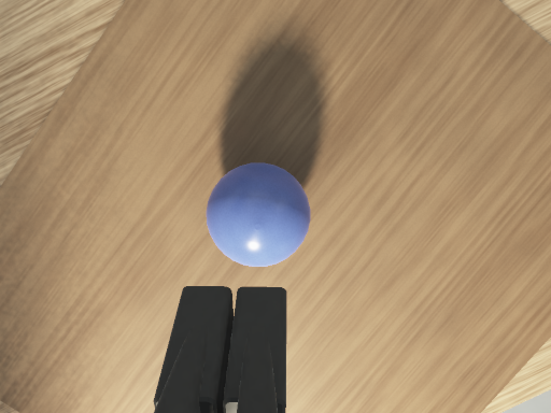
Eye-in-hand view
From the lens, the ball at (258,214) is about 21.8 cm away.
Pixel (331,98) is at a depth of 25.8 cm.
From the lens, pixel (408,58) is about 25.5 cm away.
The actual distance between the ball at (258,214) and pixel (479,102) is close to 13.4 cm.
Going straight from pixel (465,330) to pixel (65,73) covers 25.7 cm.
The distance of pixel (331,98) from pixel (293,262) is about 9.0 cm.
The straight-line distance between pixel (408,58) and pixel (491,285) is 13.3 cm.
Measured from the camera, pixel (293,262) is 27.5 cm away.
